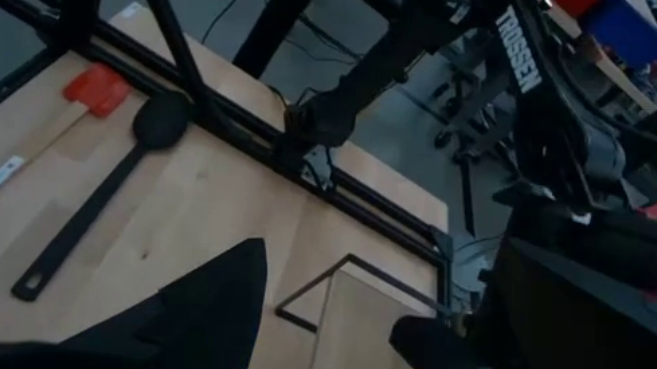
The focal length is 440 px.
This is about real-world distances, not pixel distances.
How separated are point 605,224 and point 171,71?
2.113ft

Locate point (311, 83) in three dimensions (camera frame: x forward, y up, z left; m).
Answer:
(2.337, 0.538, 0.092)

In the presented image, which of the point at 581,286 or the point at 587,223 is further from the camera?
the point at 587,223

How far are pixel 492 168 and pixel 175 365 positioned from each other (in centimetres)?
308.5

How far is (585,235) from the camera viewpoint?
0.980ft

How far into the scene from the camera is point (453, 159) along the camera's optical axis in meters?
2.70

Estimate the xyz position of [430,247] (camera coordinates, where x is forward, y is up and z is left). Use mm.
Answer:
(836, -121, -196)

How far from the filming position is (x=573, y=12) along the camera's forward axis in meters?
2.21

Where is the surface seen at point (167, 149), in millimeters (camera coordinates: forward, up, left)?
(651, 52, 237)

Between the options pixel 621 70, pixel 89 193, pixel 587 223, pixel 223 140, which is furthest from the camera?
pixel 621 70

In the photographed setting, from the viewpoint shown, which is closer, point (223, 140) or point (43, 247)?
point (43, 247)

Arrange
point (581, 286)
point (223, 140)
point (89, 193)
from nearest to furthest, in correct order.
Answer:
1. point (581, 286)
2. point (89, 193)
3. point (223, 140)

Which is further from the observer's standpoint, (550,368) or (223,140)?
(223,140)

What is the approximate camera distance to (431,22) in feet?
1.64

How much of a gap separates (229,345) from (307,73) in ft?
7.78

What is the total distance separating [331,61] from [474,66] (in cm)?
97.0

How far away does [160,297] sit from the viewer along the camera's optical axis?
7.4 centimetres

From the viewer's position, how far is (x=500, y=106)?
2669mm

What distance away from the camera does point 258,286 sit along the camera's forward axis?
9.9cm

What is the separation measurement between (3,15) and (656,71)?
2.77m

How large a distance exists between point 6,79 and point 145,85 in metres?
0.17

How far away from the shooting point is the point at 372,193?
825 mm

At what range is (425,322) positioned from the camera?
323mm
